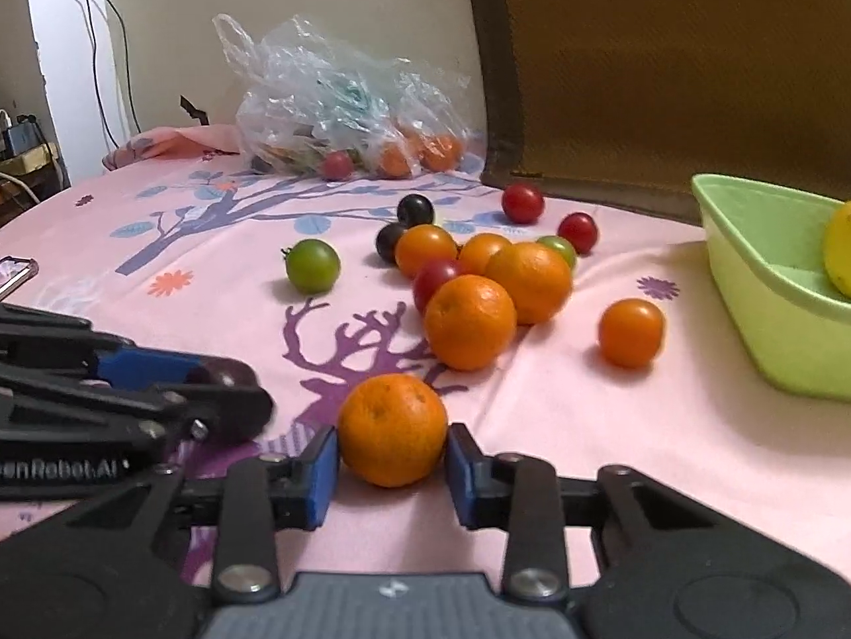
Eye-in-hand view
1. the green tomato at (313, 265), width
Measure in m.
0.030
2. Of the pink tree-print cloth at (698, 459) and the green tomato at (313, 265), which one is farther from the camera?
green tomato
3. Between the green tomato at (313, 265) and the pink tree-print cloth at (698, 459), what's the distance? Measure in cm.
20.4
